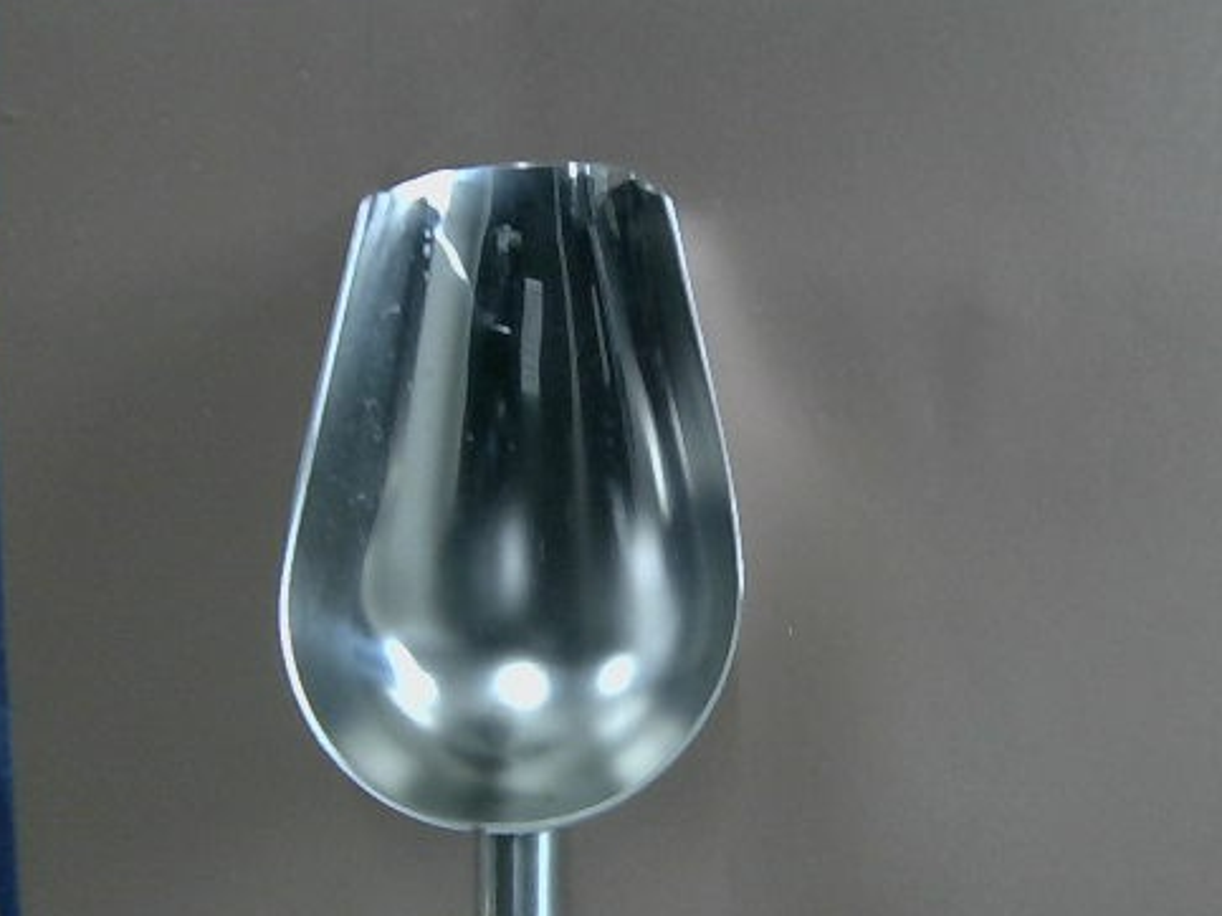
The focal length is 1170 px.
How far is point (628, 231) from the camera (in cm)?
27.0
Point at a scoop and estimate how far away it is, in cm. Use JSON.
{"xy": [514, 573], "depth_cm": 26.4}
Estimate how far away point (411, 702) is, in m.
0.264
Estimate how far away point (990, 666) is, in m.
0.285
